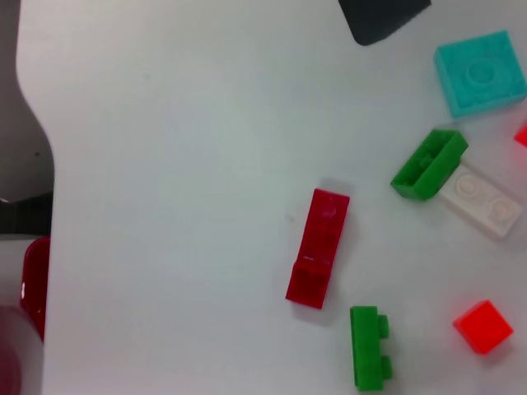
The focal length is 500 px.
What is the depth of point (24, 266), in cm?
68.8
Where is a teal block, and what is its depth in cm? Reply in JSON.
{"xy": [480, 71], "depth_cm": 22.0}
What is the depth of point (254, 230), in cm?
22.3
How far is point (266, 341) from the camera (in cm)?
21.1
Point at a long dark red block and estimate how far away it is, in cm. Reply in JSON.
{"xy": [318, 248], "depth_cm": 21.1}
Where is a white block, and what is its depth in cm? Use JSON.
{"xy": [480, 200], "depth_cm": 20.9}
